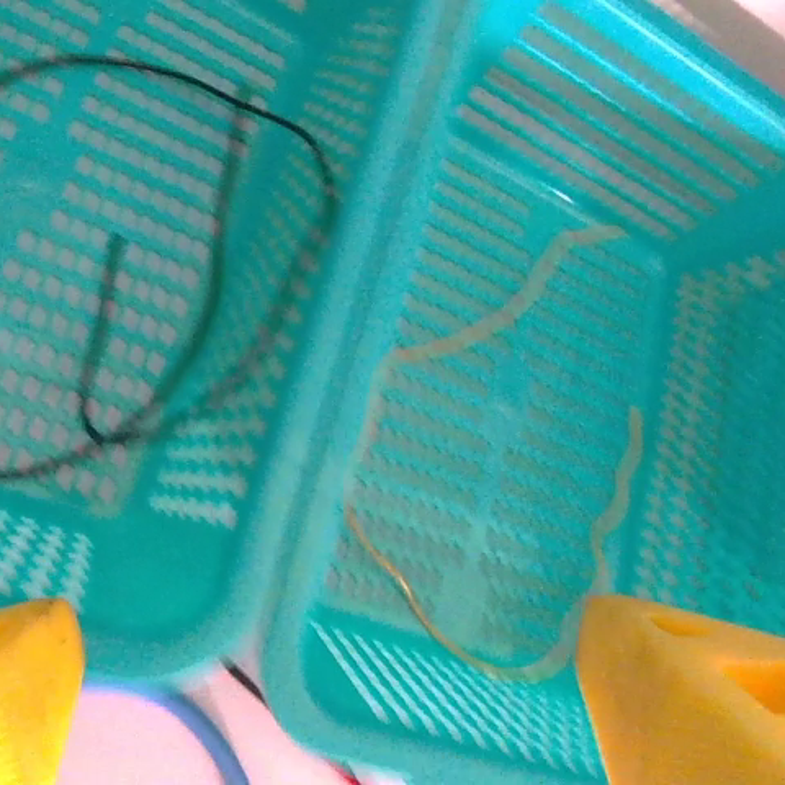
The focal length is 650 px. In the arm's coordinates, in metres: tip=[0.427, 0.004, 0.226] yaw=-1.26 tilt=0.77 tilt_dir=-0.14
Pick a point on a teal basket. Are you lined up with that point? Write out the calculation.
Teal basket: at (569, 115)
Going straight down, the gripper lands at: (176, 582)
Gap right in the image ≈ 0.209 m
Gap up in the image ≈ 0.241 m
Image right, in the arm's axes = (cos(yaw), sin(yaw)) = (cos(-1.26), sin(-1.26)) = (0.306, -0.952)
Image up, in the arm's axes = (-sin(yaw), cos(yaw)) = (0.952, 0.306)
Move = gap right · image right + gap up · image up = 0.209 · (0.306, -0.952) + 0.241 · (0.952, 0.306) = (0.293, -0.125) m
New position = tip + move = (0.427, 0.004) + (0.293, -0.125) = (0.720, -0.121) m
Distance to move = √(0.293² + (-0.125)²) = 0.319 m
Lined up (within 0.02 m)? 0.319 ≥ 0.02, so no
